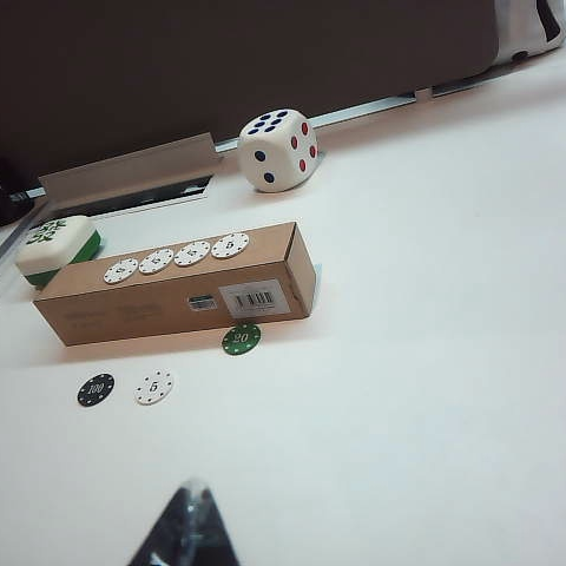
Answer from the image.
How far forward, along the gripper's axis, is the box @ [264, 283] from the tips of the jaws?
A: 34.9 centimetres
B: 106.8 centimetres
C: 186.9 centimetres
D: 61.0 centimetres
A
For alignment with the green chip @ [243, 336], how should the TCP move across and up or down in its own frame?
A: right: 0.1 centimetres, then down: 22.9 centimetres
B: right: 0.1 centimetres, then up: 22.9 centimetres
A
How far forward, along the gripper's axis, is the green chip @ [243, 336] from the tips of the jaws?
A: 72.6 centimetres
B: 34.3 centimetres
B
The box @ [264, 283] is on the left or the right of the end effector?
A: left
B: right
B
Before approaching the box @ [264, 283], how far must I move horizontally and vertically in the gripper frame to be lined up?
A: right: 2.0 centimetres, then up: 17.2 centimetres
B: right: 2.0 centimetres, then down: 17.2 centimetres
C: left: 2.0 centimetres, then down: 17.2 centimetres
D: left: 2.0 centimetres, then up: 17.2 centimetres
B
